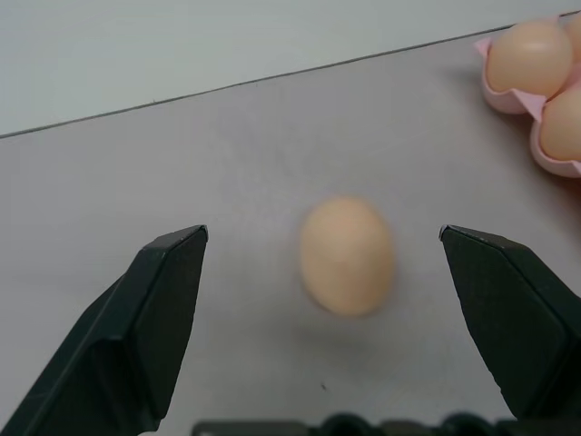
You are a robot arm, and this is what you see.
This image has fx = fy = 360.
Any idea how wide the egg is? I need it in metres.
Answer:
0.042 m
